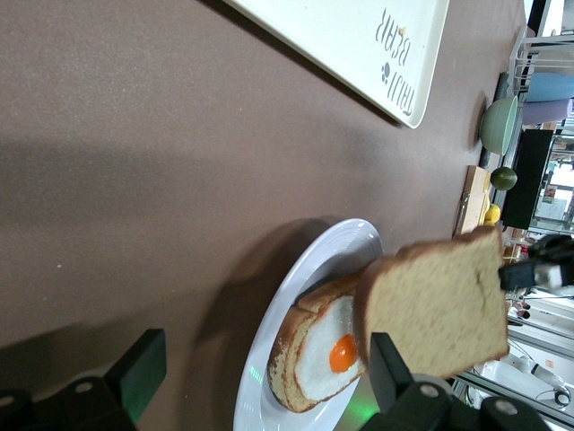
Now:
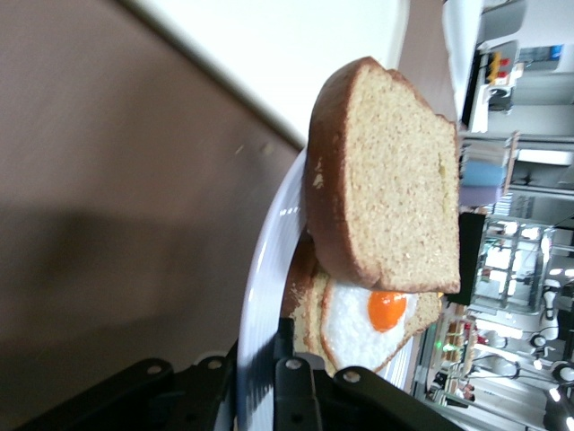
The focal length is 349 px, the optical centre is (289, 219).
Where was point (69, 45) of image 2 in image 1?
[165, 41]
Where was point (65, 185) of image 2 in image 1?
[174, 161]
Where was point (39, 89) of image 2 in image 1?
[149, 85]
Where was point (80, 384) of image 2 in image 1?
[200, 312]
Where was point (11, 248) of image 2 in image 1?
[146, 215]
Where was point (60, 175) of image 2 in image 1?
[170, 154]
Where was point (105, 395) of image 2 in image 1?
on the gripper
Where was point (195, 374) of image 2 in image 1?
on the gripper
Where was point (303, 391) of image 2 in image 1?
on the gripper
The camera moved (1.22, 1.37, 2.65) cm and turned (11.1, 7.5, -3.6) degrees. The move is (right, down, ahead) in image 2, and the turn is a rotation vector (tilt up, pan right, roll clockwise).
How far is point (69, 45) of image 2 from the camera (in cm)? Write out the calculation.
In image 1: (165, 41)
Lens distortion: small
Without the rotation = (165, 41) rotated by (-11.1, -7.5, 3.6) degrees = (132, 104)
Parallax in x = 132 - 69 = 63 px
Pixels from centre = 132 - 289 = -157 px
Depth = (focal length · move right - pixels from centre · move ahead) / parallax = (349 · 1.22 - (-157) · 2.65) / 63 = (425.78 - (-416.05)) / 63 = 841.83 / 63 = 13.4 cm
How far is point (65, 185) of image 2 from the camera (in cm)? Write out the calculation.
In image 1: (174, 161)
Lens distortion: small
Without the rotation = (174, 161) rotated by (-11.1, -7.5, 3.6) degrees = (125, 219)
Parallax in x = 125 - 65 = 60 px
Pixels from centre = 125 - 289 = -164 px
Depth = (focal length · move right - pixels from centre · move ahead) / parallax = (349 · 1.22 - (-164) · 2.65) / 60 = (425.78 - (-434.6)) / 60 = 860.38 / 60 = 14.3 cm
